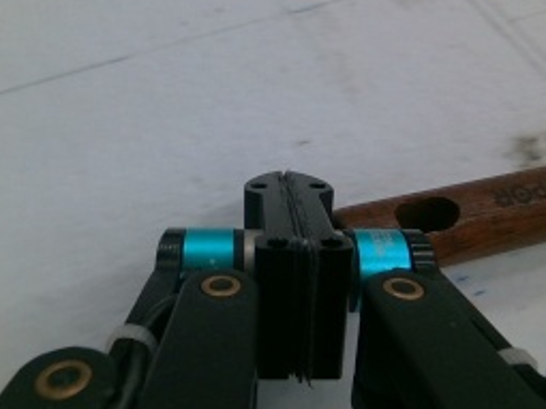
If you measured from the camera, would the wooden handle at [536, 195] or the spot at pixel [118, 140] be closer?
Answer: the wooden handle at [536, 195]
What's the distance from my viewpoint to the spot at pixel [61, 322]? Round it.
Answer: 10 centimetres
How far is the spot at pixel [493, 39] from where the picture was taken? Round it.
Answer: 16 centimetres
Range to the spot at pixel [210, 63]? Round it.
Answer: 14 centimetres
Depth reading at the spot at pixel [382, 392]? Round it.
Answer: 7 centimetres
